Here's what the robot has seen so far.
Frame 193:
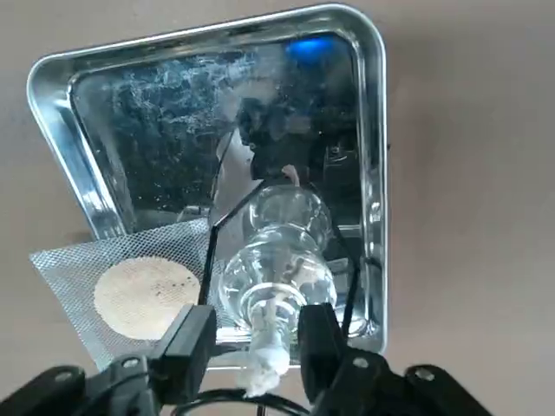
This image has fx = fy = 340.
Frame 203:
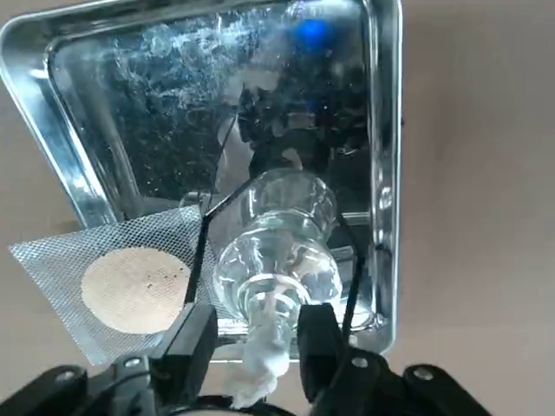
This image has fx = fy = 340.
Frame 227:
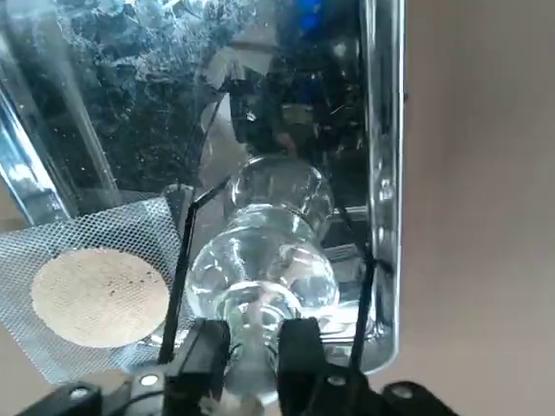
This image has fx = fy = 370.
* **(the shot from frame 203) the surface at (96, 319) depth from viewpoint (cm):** 25
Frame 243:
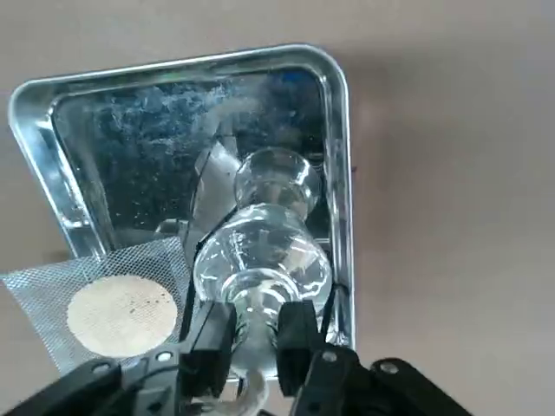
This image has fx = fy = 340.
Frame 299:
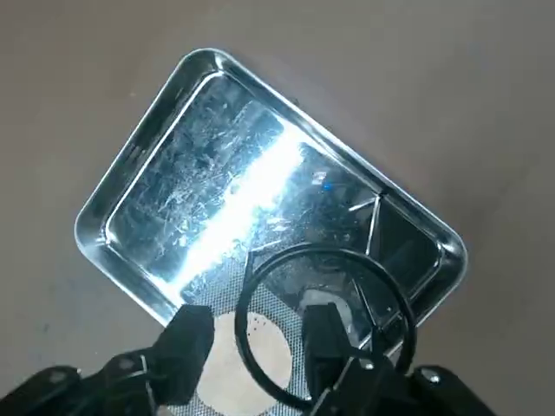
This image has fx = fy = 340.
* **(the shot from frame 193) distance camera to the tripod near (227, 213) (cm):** 25
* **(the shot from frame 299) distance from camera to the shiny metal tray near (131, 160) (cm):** 28
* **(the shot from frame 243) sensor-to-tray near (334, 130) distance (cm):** 21
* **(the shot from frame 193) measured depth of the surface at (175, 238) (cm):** 25
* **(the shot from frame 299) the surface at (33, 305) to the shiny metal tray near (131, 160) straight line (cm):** 18
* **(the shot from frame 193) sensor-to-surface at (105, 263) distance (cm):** 25
